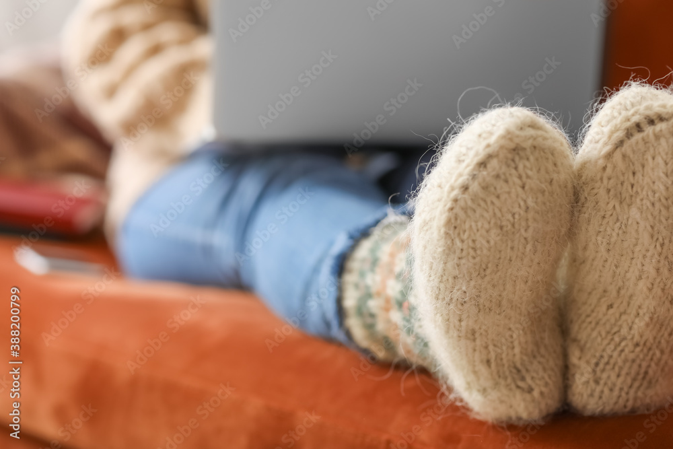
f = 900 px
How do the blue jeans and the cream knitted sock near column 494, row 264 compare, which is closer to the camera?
cream knitted sock
